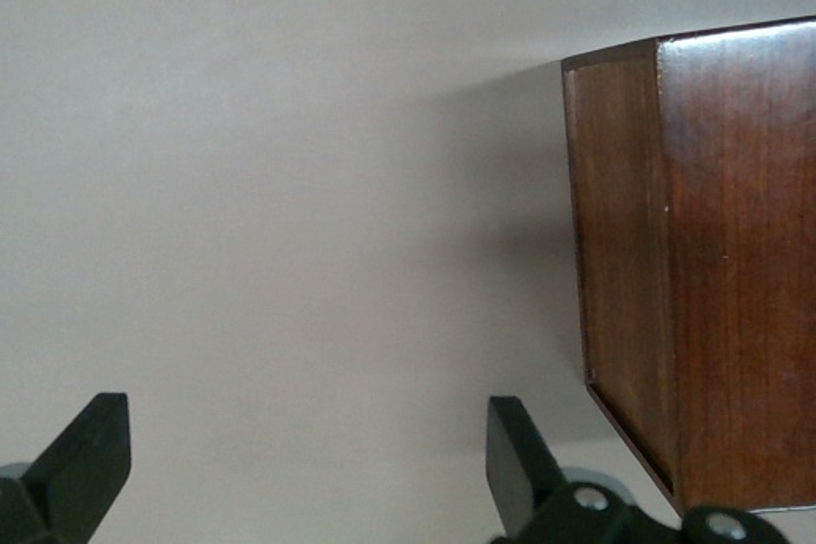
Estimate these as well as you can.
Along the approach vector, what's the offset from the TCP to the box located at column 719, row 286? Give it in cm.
25 cm.
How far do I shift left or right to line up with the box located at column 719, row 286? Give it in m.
0.26 m right.
